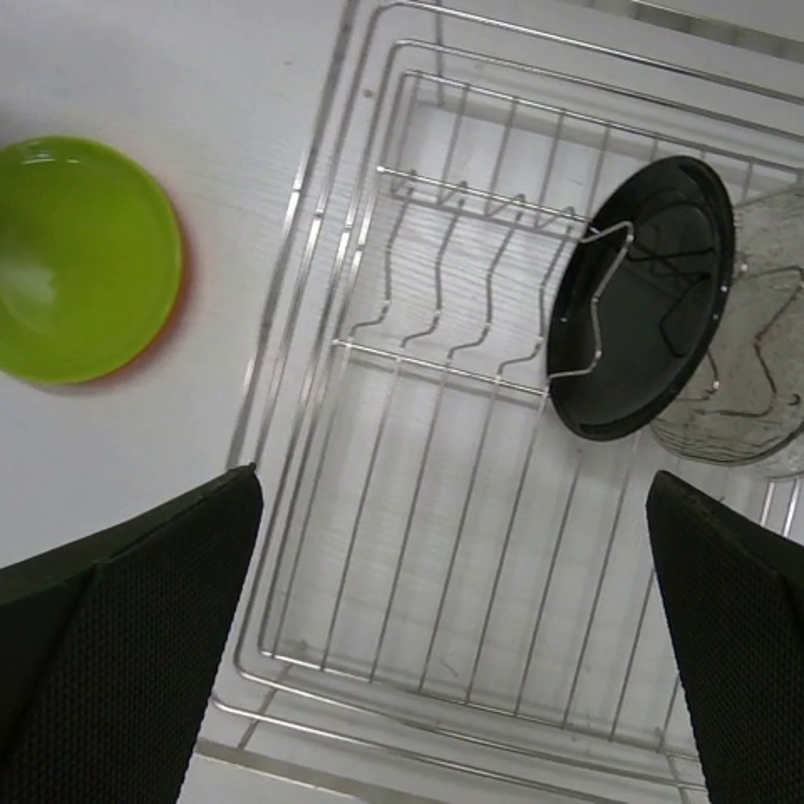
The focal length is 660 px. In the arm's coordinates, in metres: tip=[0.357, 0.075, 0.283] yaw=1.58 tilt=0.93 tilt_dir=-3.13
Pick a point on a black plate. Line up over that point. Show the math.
Black plate: at (664, 300)
Where the gripper would land: (474, 456)
Error right in the image ≈ 0.092 m
Error up in the image ≈ 0.077 m
Image right, in the arm's axes = (cos(yaw), sin(yaw)) = (cos(1.58), sin(1.58)) = (-0.009, 1.000)
Image up, in the arm's axes = (-sin(yaw), cos(yaw)) = (-1.000, -0.009)
Move = error right × image right + error up × image up = 0.092 × (-0.009, 1.000) + 0.077 × (-1.000, -0.009) = (-0.078, 0.091) m
New position = tip + move = (0.357, 0.075) + (-0.078, 0.091) = (0.279, 0.166) m
Length of the move = √((-0.078)² + 0.091²) = 0.120 m
Lined up before moving (within 0.02 m)? 0.120 ≥ 0.02, so no
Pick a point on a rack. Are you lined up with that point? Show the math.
Rack: at (454, 573)
Where the gripper would land: (474, 456)
Error right in the image ≈ -0.013 m
Error up in the image ≈ -0.075 m
Image right, in the arm's axes = (cos(yaw), sin(yaw)) = (cos(1.58), sin(1.58)) = (-0.009, 1.000)
Image up, in the arm's axes = (-sin(yaw), cos(yaw)) = (-1.000, -0.009)
Move = error right × image right + error up × image up = -0.013 × (-0.009, 1.000) + (-0.075) × (-1.000, -0.009) = (0.075, -0.012) m
New position = tip + move = (0.357, 0.075) + (0.075, -0.012) = (0.432, 0.063) m
Length of the move = √(0.075² + (-0.012)²) = 0.076 m
Lined up (within 0.02 m)? 0.076 ≥ 0.02, so no
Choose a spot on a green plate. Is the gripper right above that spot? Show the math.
Green plate: at (64, 267)
Where the gripper would land: (474, 456)
Error right in the image ≈ -0.261 m
Error up in the image ≈ 0.117 m
Image right, in the arm's axes = (cos(yaw), sin(yaw)) = (cos(1.58), sin(1.58)) = (-0.009, 1.000)
Image up, in the arm's axes = (-sin(yaw), cos(yaw)) = (-1.000, -0.009)
Move = error right × image right + error up × image up = -0.261 × (-0.009, 1.000) + 0.117 × (-1.000, -0.009) = (-0.115, -0.262) m
New position = tip + move = (0.357, 0.075) + (-0.115, -0.262) = (0.242, -0.187) m
Length of the move = √((-0.115)² + (-0.262)²) = 0.286 m
Lined up (within 0.02 m)? 0.286 ≥ 0.02, so no
